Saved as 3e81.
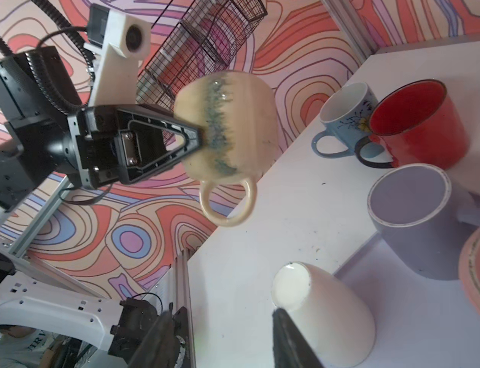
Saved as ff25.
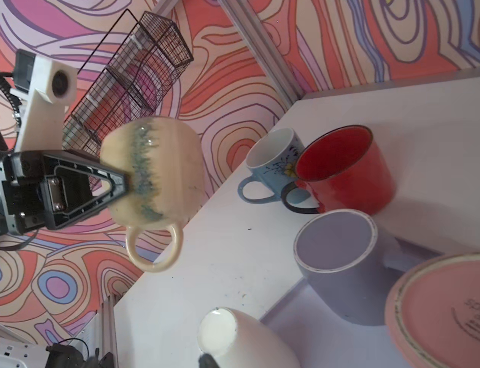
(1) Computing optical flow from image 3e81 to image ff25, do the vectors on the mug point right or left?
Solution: left
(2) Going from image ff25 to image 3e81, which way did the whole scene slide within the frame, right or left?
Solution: right
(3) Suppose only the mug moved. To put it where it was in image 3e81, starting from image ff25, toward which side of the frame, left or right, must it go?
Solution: right
